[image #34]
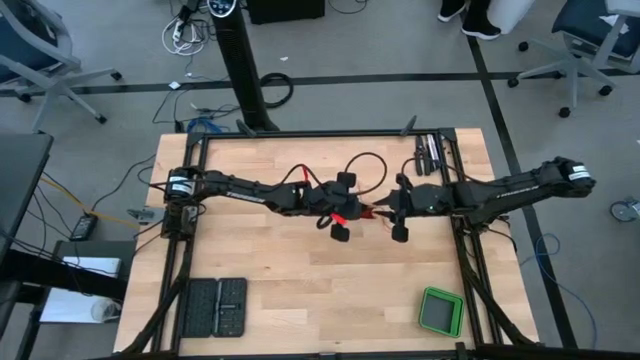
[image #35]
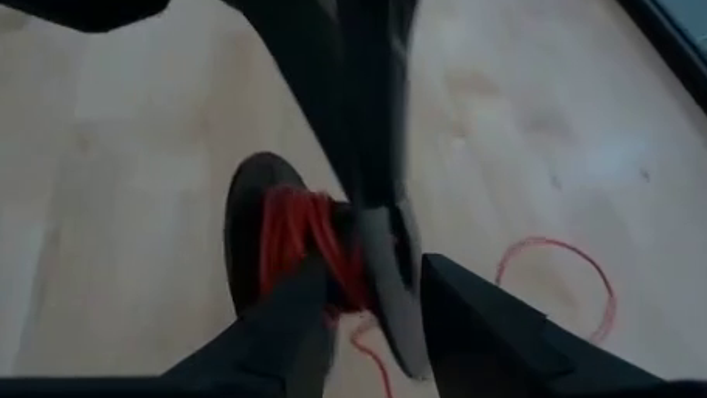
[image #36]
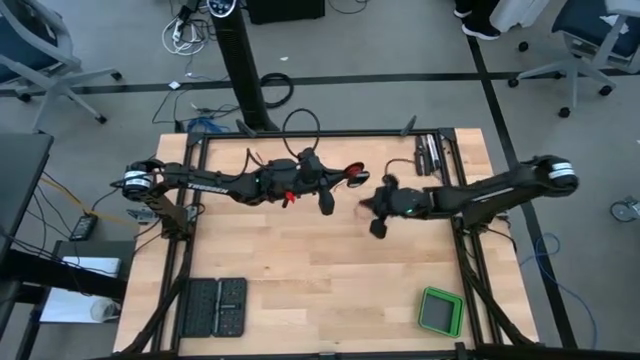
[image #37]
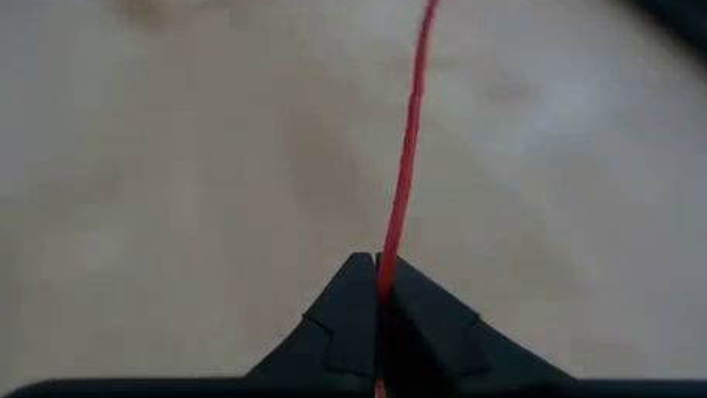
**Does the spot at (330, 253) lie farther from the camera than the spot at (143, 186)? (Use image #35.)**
No.

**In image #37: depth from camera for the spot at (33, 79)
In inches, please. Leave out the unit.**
11.8

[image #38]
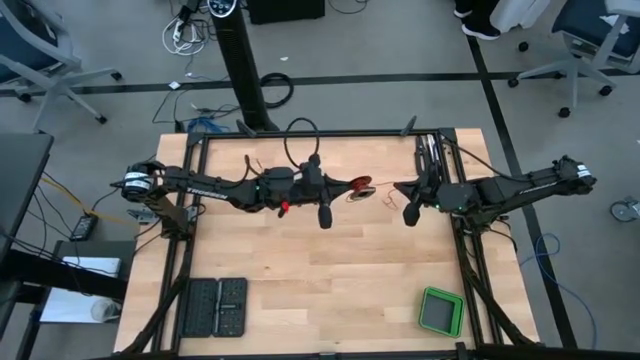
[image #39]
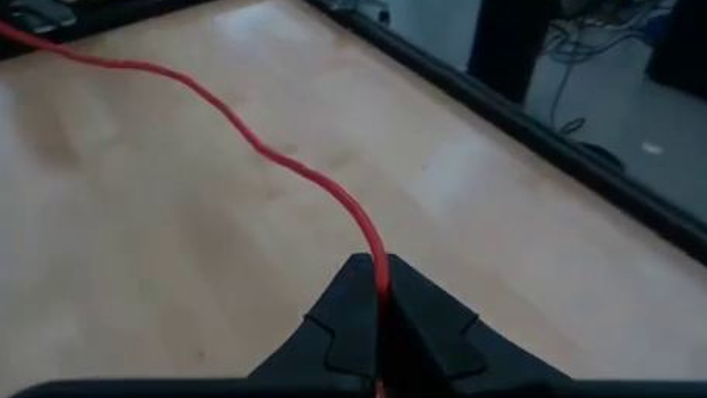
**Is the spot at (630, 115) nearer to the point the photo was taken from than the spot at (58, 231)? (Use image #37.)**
No.

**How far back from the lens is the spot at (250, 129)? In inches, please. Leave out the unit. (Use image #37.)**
11.4

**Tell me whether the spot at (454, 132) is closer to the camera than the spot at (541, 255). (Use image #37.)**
No.

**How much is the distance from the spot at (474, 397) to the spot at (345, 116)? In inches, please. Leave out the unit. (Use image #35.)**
2.7

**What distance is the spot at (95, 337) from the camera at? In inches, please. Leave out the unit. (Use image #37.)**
8.2

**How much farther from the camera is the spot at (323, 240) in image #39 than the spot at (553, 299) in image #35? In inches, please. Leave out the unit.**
3.7

